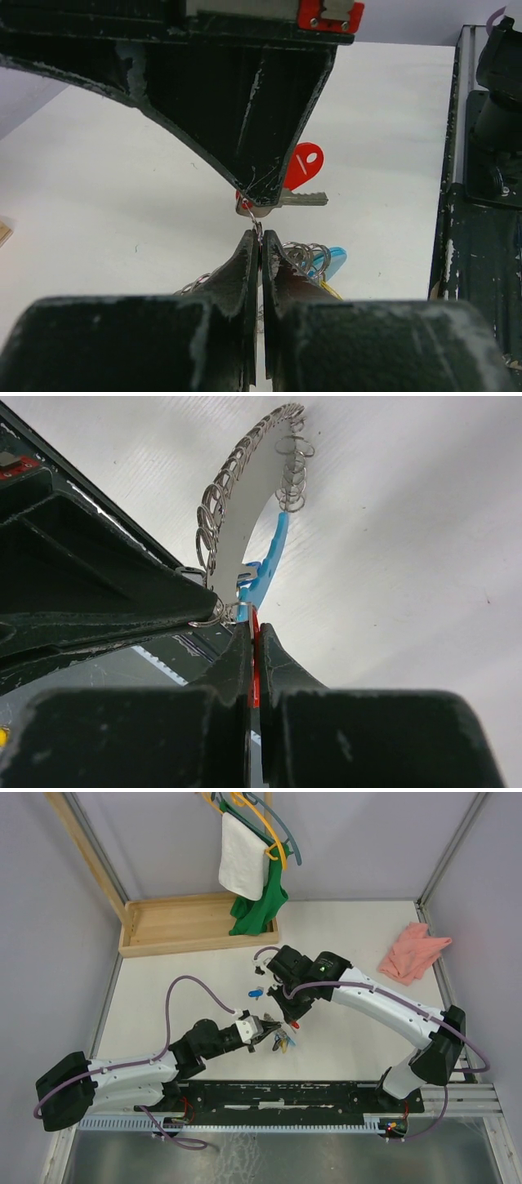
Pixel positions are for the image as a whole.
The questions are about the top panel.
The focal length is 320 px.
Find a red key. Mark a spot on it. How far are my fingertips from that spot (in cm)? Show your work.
Where the fingertips would meet: pixel (260, 236), depth ≈ 14.9 cm
Red key: pixel (303, 168), depth ≈ 15.7 cm
Ahead = object depth - fingertip depth = 15.7 - 14.9 = 0.8 cm
Right of the fingertips ≈ 2.1 cm
Down from the fingertips ≈ -3.3 cm
Total distance = √(ahead² + right² + down²) = √(0.8² + 2.1² + (-3.3)²) = 4.0 cm
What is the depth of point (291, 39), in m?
0.086
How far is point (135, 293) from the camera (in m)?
0.332
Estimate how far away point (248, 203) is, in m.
0.154
